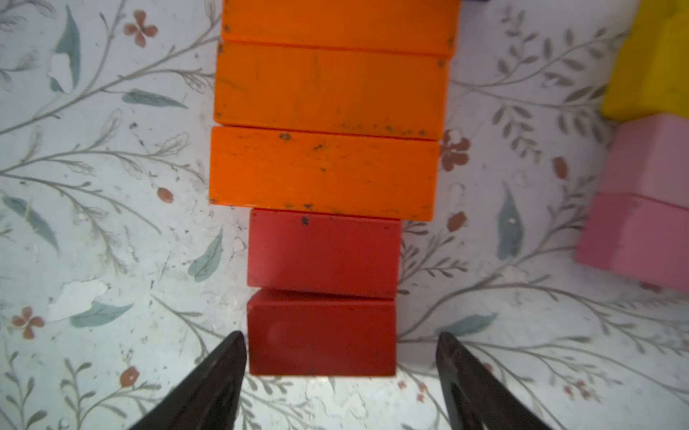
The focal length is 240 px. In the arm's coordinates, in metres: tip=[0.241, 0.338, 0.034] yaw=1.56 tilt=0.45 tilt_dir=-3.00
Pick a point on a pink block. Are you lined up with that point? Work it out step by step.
Pink block: at (623, 229)
Spot straight below the gripper: (343, 348)
Gap right in the image: about 0.107 m
Gap up in the image: about 0.044 m
Image right, in the arm's axes = (cos(yaw), sin(yaw)) = (cos(1.56), sin(1.56)) = (0.011, 1.000)
Image up, in the arm's axes = (-sin(yaw), cos(yaw)) = (-1.000, 0.011)
Move = gap right * image right + gap up * image up = 0.107 * (0.011, 1.000) + 0.044 * (-1.000, 0.011) = (-0.043, 0.107) m
Target = tip + move = (0.241, 0.338) + (-0.043, 0.107) = (0.198, 0.445) m
Distance to move = sqrt((-0.043)^2 + 0.107^2) = 0.115 m
Lined up (within 0.02 m)? 0.115 >= 0.02, so no
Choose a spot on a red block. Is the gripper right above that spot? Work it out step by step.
Red block: at (312, 253)
Spot straight below the gripper: (343, 348)
Gap right in the image: about -0.012 m
Gap up in the image: about 0.035 m
Image right, in the arm's axes = (cos(yaw), sin(yaw)) = (cos(1.56), sin(1.56)) = (0.011, 1.000)
Image up, in the arm's axes = (-sin(yaw), cos(yaw)) = (-1.000, 0.011)
Move = gap right * image right + gap up * image up = -0.012 * (0.011, 1.000) + 0.035 * (-1.000, 0.011) = (-0.035, -0.012) m
Target = tip + move = (0.241, 0.338) + (-0.035, -0.012) = (0.206, 0.326) m
Distance to move = sqrt((-0.035)^2 + (-0.012)^2) = 0.037 m
Lined up (within 0.02 m)? 0.037 >= 0.02, so no
